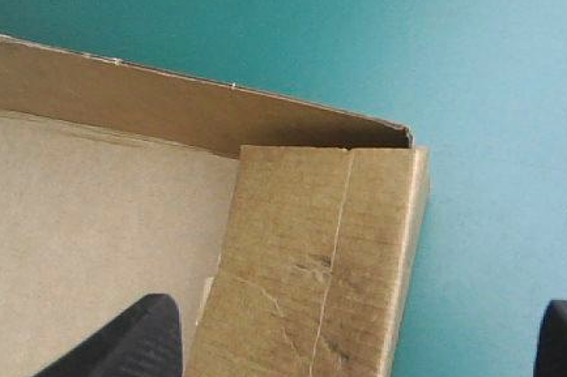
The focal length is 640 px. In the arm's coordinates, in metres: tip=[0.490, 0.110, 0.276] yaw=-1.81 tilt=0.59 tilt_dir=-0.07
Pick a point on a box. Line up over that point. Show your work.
Box: pixel (67, 244)
Spot straight below the gripper: (385, 333)
Gap right in the picture ≈ -0.171 m
Gap up in the picture ≈ 0.041 m
Picture right, in the arm's axes = (cos(yaw), sin(yaw)) = (cos(-1.81), sin(-1.81)) = (-0.237, -0.972)
Picture up, in the arm's axes = (-sin(yaw), cos(yaw)) = (0.972, -0.237)
Move = gap right · picture right + gap up · picture up = -0.171 · (-0.237, -0.972) + 0.041 · (0.972, -0.237) = (0.080, 0.156) m
New position = tip + move = (0.490, 0.110) + (0.080, 0.156) = (0.570, 0.266) m
Distance to move = √(0.080² + 0.156²) = 0.175 m
Already lined up (within 0.02 m)? 0.175 ≥ 0.02, so no
